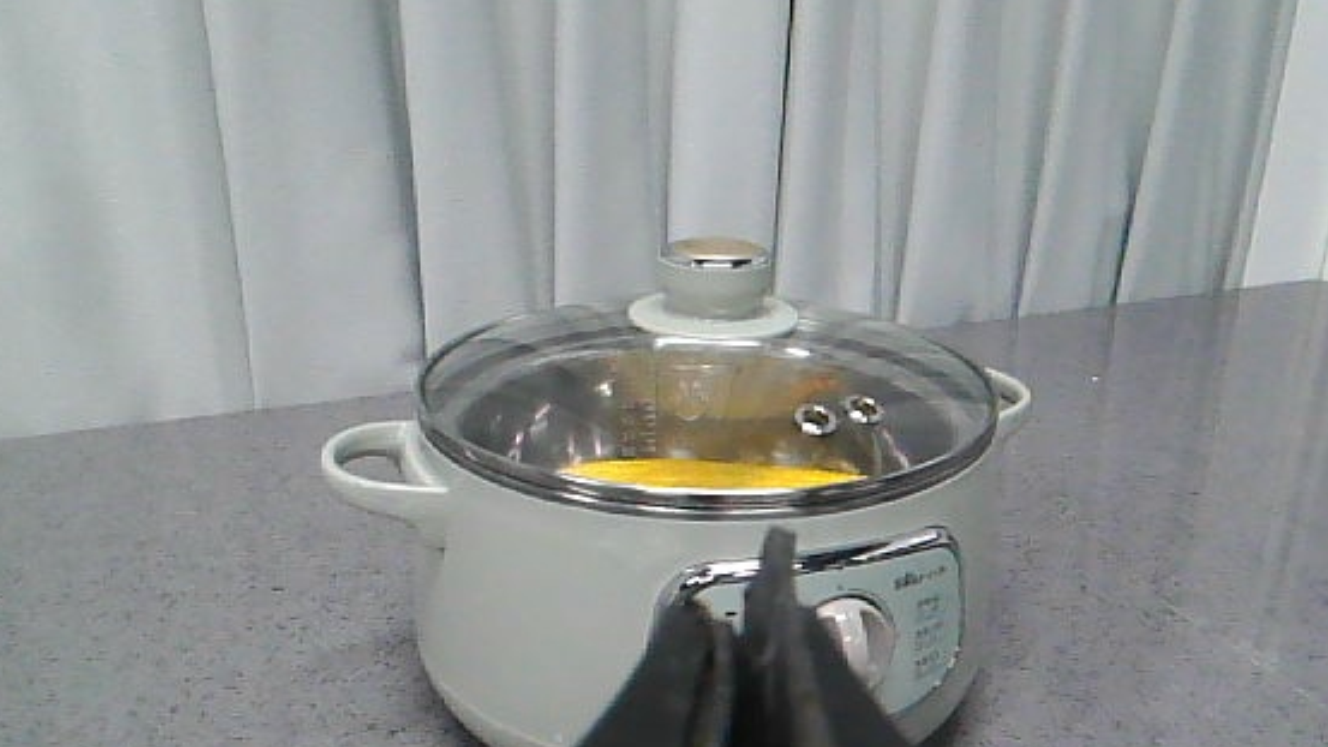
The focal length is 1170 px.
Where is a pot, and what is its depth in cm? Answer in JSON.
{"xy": [577, 486], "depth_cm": 39.3}
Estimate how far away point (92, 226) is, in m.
0.73
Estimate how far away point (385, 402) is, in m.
0.84
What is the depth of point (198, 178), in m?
0.75
